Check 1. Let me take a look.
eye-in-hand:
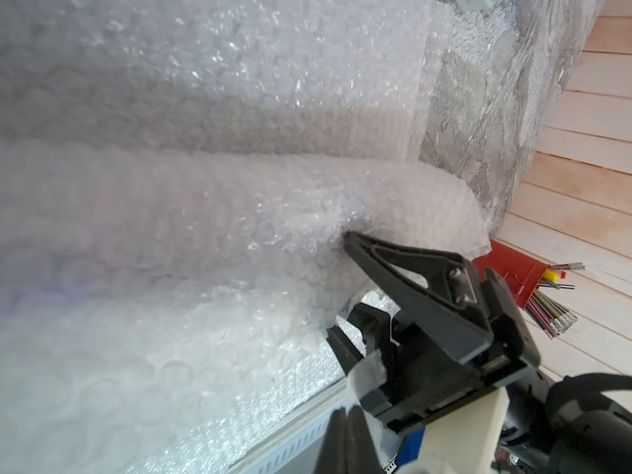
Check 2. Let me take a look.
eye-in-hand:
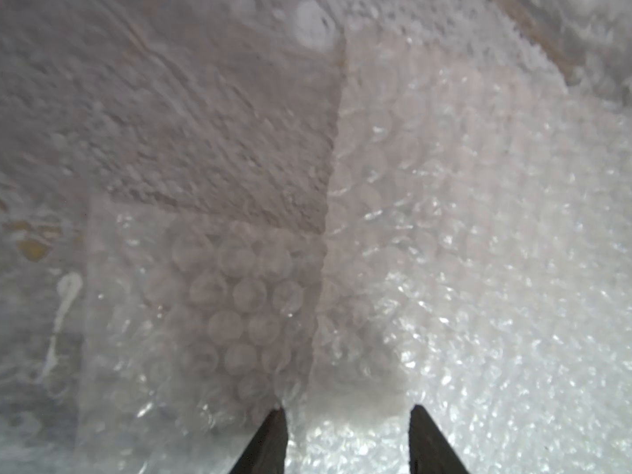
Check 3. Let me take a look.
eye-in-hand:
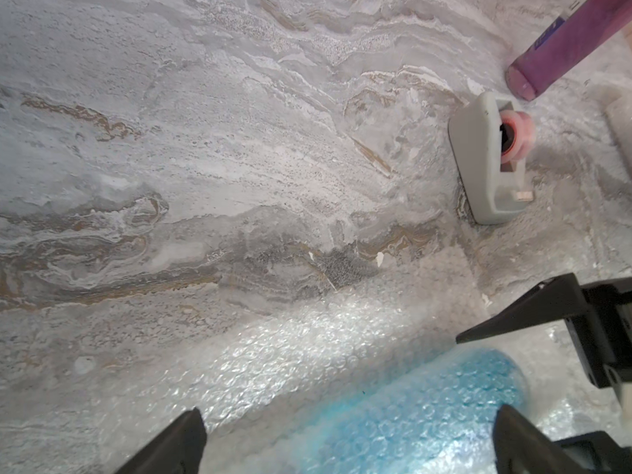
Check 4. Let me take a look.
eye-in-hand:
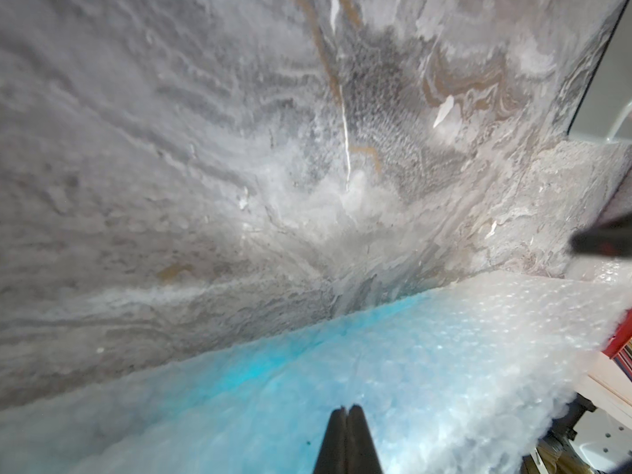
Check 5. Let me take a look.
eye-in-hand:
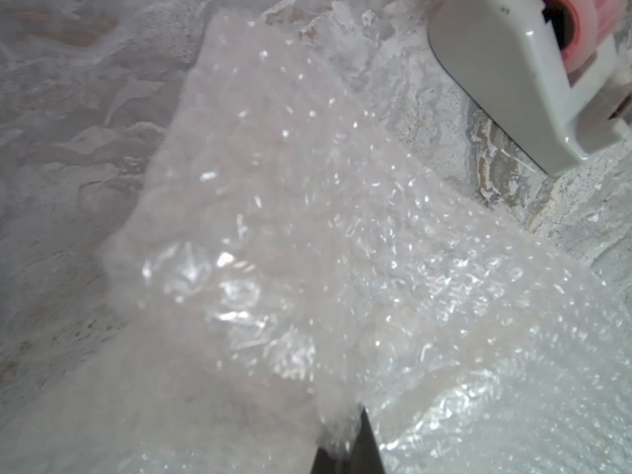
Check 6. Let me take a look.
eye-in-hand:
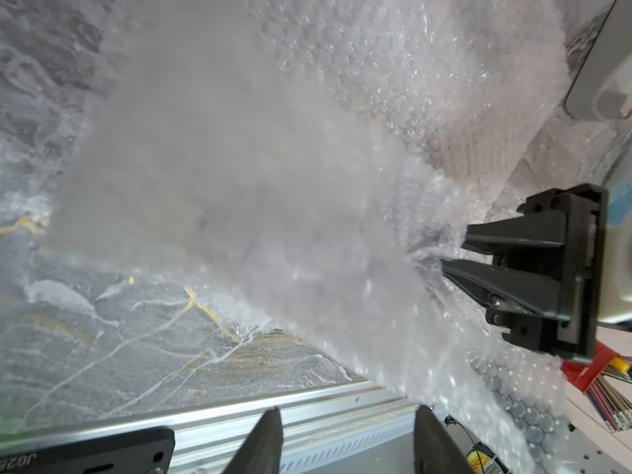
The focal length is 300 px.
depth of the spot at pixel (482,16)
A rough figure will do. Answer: Roughly 0.20 metres from the viewpoint.
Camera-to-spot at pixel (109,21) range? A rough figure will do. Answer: The depth is 0.13 metres.
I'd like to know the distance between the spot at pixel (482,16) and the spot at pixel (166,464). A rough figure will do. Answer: Best guess: 0.38 metres.
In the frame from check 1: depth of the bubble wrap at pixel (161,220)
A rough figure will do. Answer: I'd estimate 0.10 metres.
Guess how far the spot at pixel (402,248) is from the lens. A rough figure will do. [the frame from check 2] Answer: The depth is 0.09 metres.
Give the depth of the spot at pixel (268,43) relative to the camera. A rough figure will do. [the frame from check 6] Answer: The camera is 0.15 metres from the spot at pixel (268,43).
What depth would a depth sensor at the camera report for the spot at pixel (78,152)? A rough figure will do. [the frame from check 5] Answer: That's 0.18 metres.
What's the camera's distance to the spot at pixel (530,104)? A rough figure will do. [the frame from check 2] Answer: Roughly 0.09 metres from the viewpoint.
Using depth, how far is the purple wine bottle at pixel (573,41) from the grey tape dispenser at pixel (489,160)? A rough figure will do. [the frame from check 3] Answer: Somewhere around 0.18 metres.
